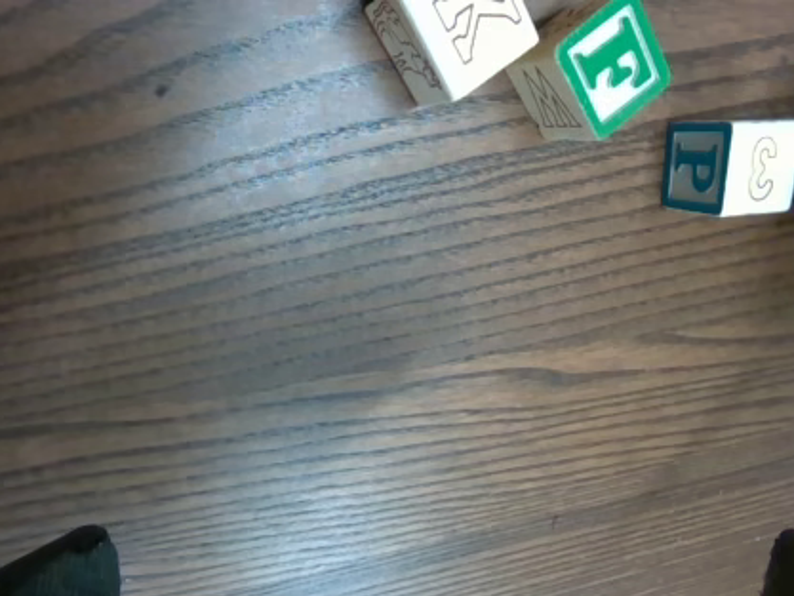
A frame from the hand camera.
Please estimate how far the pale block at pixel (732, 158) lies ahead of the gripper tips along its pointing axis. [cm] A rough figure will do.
about 13 cm

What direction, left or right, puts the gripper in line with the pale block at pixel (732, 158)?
right

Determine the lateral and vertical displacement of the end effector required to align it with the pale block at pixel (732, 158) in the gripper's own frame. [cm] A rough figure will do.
right 10 cm and up 4 cm

